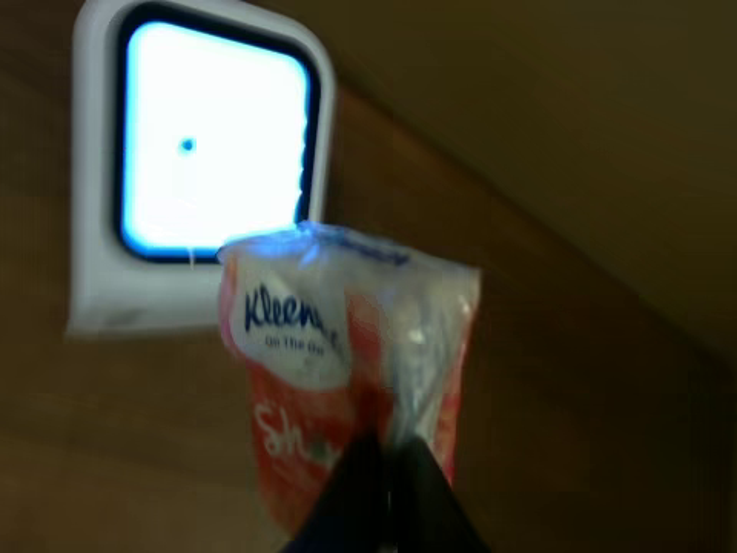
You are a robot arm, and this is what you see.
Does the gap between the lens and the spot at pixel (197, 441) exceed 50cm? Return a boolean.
false

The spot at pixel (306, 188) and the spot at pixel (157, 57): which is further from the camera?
the spot at pixel (306, 188)

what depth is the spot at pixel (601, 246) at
39.7cm

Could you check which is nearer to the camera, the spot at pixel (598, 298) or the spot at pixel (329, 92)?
the spot at pixel (329, 92)

